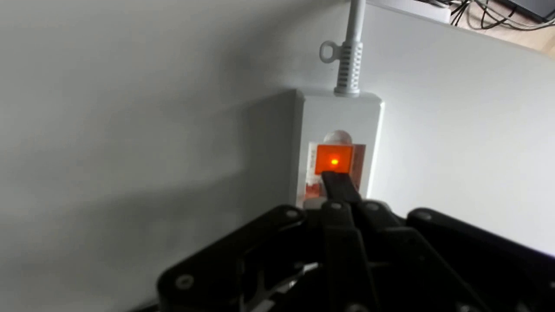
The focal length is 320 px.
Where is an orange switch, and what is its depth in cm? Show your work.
Location: (334, 155)
Endpoints: (316, 159), (351, 160)
Apparent size = √((351 - 316)² + (160 - 159)²) = 35 px
Physical size ≈ 2.1 cm
Distance from the camera = focal length × physical size / apparent size = 320 × 2.1 / 35 = 19.2 cm
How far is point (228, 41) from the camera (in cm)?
20.6
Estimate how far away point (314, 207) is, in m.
0.182
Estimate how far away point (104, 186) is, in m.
0.240
